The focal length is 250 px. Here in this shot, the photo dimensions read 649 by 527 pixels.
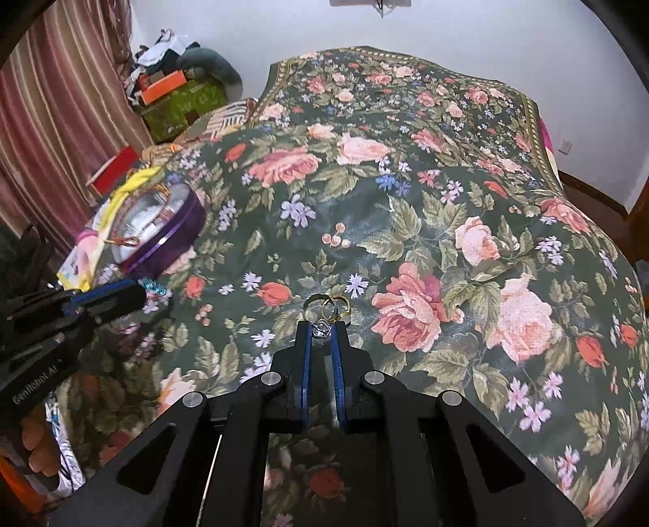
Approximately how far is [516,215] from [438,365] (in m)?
0.136

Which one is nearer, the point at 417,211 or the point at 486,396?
the point at 486,396

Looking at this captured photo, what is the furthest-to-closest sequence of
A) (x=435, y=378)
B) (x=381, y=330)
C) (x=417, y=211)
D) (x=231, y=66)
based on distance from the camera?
(x=231, y=66), (x=417, y=211), (x=381, y=330), (x=435, y=378)

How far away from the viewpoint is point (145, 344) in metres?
0.148

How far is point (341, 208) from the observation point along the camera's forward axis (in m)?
0.171

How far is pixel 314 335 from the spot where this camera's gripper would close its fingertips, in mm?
18

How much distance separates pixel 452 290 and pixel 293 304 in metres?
0.102

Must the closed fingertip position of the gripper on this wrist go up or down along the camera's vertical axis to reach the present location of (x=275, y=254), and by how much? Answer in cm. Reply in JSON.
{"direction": "up", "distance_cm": 4.6}

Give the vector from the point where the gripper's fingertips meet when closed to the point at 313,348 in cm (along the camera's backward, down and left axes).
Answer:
(-1.4, 1.1, 0.3)

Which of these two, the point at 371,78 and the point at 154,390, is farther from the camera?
the point at 371,78

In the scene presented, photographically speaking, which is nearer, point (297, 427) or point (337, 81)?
point (297, 427)

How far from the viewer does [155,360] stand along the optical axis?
0.141m

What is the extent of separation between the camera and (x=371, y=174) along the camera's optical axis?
0.189 meters

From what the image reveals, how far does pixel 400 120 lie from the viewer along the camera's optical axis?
30.4 cm

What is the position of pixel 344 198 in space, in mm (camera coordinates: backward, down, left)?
(-171, -49, -20)

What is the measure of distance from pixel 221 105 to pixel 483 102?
1582 mm

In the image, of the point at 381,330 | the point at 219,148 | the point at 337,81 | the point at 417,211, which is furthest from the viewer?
the point at 337,81

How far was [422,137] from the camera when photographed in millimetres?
286

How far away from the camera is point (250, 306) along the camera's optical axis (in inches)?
6.39

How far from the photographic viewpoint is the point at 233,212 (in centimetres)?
20.6

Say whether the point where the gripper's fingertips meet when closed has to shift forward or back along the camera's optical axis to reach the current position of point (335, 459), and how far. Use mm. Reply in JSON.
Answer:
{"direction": "back", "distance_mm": 30}

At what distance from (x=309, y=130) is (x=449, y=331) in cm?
22.9

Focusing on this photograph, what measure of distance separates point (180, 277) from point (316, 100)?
48.5 centimetres

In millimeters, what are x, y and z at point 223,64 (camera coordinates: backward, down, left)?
(-1076, -1244, 564)

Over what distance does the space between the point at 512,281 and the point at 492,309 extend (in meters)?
0.023

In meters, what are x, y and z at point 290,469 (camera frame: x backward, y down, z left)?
(-0.099, 0.105, 0.013)

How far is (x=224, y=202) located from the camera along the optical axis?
214 mm
